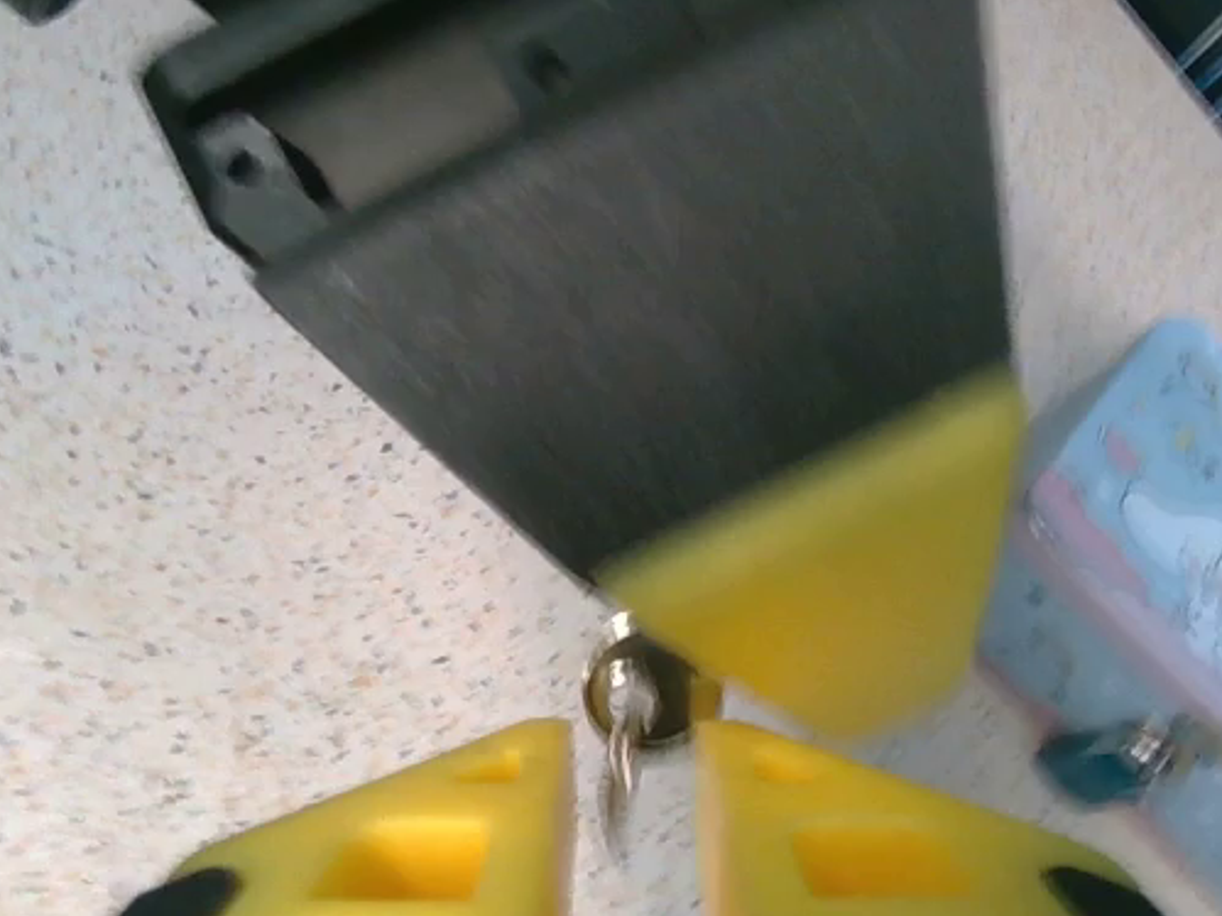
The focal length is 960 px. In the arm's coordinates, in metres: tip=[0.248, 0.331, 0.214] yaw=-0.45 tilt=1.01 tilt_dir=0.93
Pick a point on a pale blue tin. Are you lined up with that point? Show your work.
Pale blue tin: pixel (1218, 598)
Spot straight below the gripper: (635, 767)
Gap right in the image ≈ 0.225 m
Gap up in the image ≈ 0.080 m
Image right, in the arm's axes = (cos(yaw), sin(yaw)) = (cos(-0.45), sin(-0.45)) = (0.900, -0.435)
Image up, in the arm's axes = (-sin(yaw), cos(yaw)) = (0.435, 0.900)
Move = gap right · image right + gap up · image up = 0.225 · (0.900, -0.435) + 0.080 · (0.435, 0.900) = (0.237, -0.026) m
Goal = tip + move = (0.248, 0.331) + (0.237, -0.026) = (0.485, 0.305) m
Length of the move = √(0.237² + (-0.026)²) = 0.238 m
Lined up (within 0.02 m)? 0.238 ≥ 0.02, so no
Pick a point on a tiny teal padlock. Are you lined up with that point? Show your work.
Tiny teal padlock: pixel (1098, 758)
Spot straight below the gripper: (635, 767)
Gap right in the image ≈ 0.211 m
Gap up in the image ≈ 0.041 m
Image right, in the arm's axes = (cos(yaw), sin(yaw)) = (cos(-0.45), sin(-0.45)) = (0.900, -0.435)
Image up, in the arm's axes = (-sin(yaw), cos(yaw)) = (0.435, 0.900)
Move = gap right · image right + gap up · image up = 0.211 · (0.900, -0.435) + 0.041 · (0.435, 0.900) = (0.208, -0.055) m
Goal = tip + move = (0.248, 0.331) + (0.208, -0.055) = (0.456, 0.276) m
Length of the move = √(0.208² + (-0.055)²) = 0.215 m
Lined up (within 0.02 m)? 0.215 ≥ 0.02, so no
